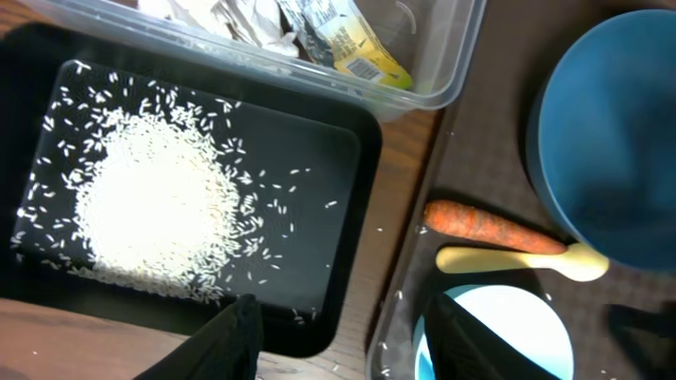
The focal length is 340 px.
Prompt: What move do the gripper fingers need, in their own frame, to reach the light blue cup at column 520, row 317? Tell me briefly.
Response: 13.7 cm right, 12.8 cm down and 11.9 cm forward.

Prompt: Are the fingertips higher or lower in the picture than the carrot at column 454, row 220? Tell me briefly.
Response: The fingertips are lower in the picture.

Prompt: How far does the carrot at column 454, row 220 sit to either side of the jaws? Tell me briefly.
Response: From here, 8.9 cm right.

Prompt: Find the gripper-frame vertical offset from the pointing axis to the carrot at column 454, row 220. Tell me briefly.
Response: Move 6.7 cm down.

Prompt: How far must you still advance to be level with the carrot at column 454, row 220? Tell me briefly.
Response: That'd be 16.0 cm.

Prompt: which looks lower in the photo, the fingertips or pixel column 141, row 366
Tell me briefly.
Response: Pixel column 141, row 366 is lower in the photo.

